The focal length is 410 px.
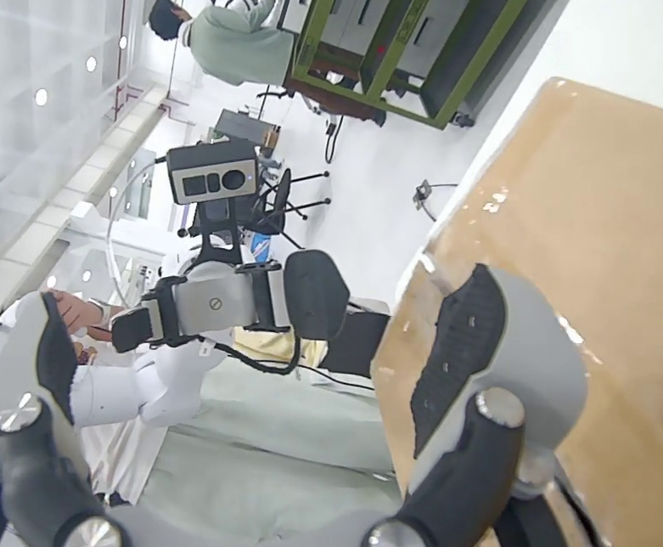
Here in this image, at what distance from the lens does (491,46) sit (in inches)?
55.04

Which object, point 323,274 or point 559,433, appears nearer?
point 559,433

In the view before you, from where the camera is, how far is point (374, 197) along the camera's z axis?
236.6cm

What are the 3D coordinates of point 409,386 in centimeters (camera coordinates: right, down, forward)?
(5.1, 7.7, 28.4)

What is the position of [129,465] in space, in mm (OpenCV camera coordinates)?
(-355, 342, 660)

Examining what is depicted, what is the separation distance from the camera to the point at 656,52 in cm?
36.6

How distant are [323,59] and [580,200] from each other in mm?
1714

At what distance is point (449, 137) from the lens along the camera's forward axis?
1.786m

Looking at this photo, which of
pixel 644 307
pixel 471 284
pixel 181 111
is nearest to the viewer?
pixel 471 284

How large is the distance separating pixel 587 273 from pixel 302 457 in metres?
0.760

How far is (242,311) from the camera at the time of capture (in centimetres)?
28.3

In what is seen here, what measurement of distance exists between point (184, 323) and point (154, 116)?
628.1cm

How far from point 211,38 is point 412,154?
3.986 ft

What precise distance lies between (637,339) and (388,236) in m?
1.935

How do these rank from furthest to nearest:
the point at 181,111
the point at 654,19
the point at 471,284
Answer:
the point at 181,111, the point at 654,19, the point at 471,284

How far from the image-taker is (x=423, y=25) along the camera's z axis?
1.535m

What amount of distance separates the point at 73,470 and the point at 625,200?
0.653ft

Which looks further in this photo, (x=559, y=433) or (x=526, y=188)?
(x=526, y=188)

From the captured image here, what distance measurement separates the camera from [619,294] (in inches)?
6.29

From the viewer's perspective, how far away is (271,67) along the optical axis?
2.151m

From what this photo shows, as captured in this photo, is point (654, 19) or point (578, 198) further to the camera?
point (654, 19)

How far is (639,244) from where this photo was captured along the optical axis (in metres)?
0.159

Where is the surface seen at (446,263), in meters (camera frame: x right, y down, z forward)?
(0.070, -0.005, 0.268)
